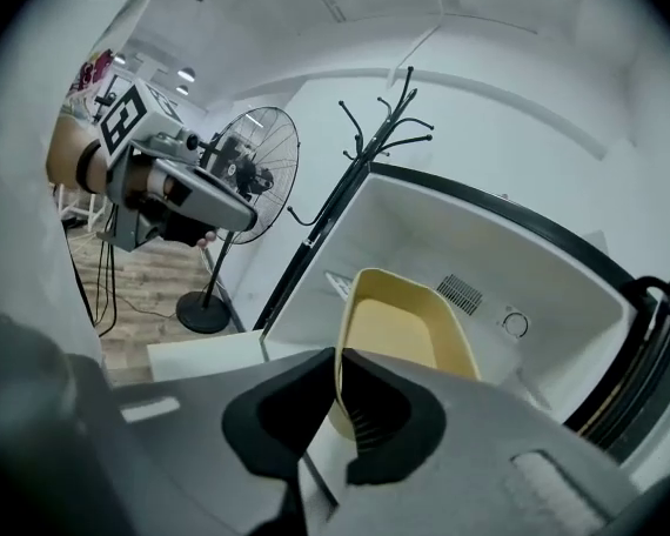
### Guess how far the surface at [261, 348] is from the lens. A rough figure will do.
38 centimetres

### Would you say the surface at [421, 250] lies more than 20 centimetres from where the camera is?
Yes

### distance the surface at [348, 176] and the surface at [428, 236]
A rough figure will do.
39 centimetres

